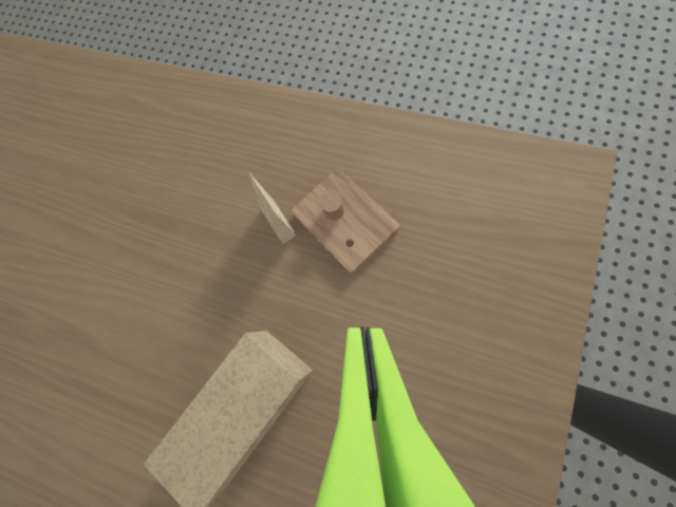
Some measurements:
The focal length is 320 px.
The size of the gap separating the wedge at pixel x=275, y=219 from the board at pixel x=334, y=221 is 1.1 cm.
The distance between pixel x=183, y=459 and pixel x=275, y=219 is 25.3 cm.
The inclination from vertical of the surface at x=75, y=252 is 90°.
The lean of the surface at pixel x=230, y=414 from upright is 90°.
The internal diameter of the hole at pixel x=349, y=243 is 1.0 cm.
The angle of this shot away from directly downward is 14°.
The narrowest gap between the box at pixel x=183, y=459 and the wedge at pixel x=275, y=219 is 11.0 cm.
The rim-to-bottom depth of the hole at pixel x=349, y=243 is 0.6 cm.
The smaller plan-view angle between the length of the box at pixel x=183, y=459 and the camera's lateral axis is 53°.
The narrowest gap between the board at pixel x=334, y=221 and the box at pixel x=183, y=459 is 11.6 cm.
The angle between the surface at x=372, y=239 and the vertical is 90°.
